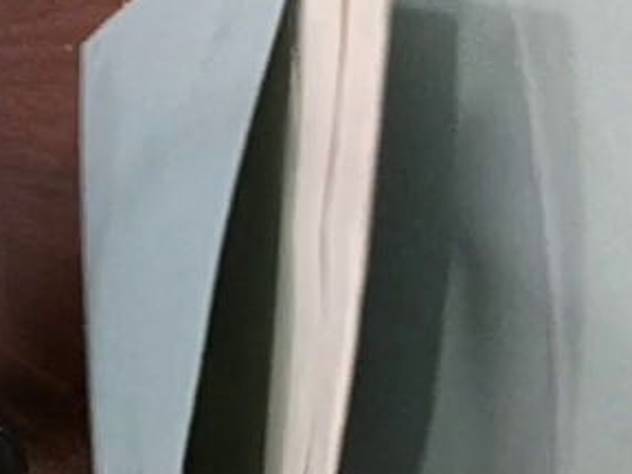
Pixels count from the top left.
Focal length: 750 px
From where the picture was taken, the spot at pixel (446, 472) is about 10.1 centimetres away.
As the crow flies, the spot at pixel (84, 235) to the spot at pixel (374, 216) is 6.8 centimetres.
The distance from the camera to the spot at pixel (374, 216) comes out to 10.8 centimetres.
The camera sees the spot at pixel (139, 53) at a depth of 13.1 centimetres.
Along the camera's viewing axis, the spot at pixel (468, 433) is 9.9 centimetres out.
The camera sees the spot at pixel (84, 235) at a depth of 14.7 centimetres.
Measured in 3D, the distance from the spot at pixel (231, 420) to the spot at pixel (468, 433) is 3.5 centimetres.
